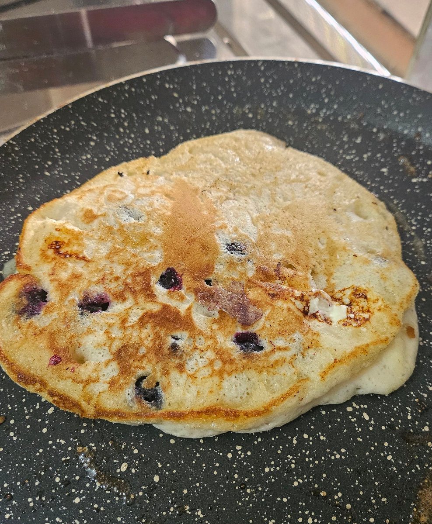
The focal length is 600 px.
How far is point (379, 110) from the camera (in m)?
0.31
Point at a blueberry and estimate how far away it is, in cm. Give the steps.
Location: (94, 303)
Endpoints: (78, 305), (109, 301)
Size in the image = sqrt((109 - 78)**2 + (305 - 301)**2) = 31 px
Physical size ~ 1.2 cm
Distance = focal length * physical size / size in the image = 600 * 1.2 / 31 = 23.2 cm
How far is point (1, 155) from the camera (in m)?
0.28
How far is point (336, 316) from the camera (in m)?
0.23
